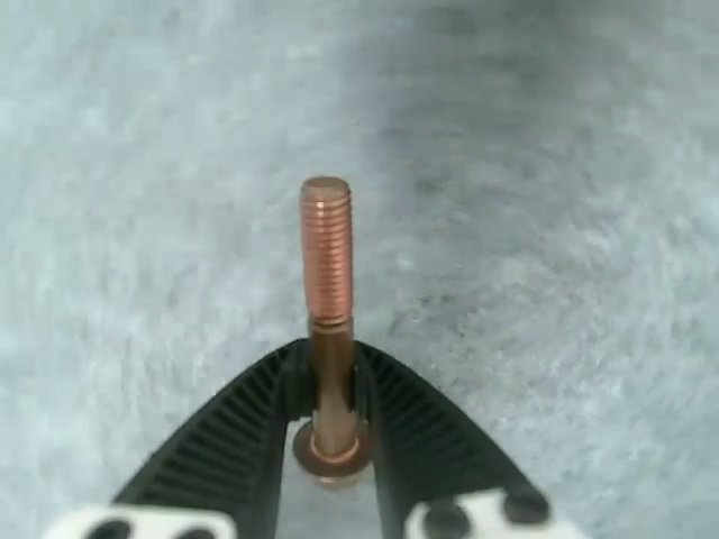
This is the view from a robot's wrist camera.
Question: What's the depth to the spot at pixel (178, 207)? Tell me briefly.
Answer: Roughly 18.2 cm.

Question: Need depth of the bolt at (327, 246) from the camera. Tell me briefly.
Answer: Maybe 10.3 cm.

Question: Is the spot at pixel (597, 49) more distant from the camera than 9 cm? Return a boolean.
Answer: true

